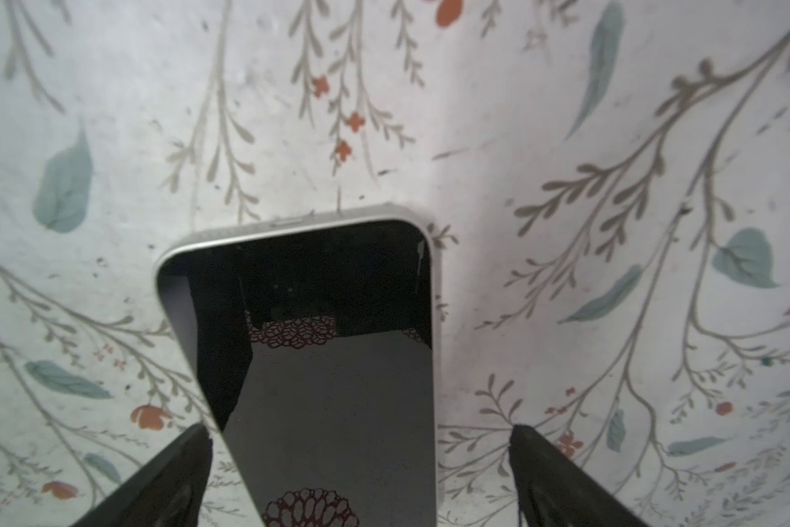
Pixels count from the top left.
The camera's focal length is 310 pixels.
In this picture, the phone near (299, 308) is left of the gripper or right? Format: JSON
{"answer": "left"}

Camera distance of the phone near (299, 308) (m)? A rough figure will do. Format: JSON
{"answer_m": 0.09}

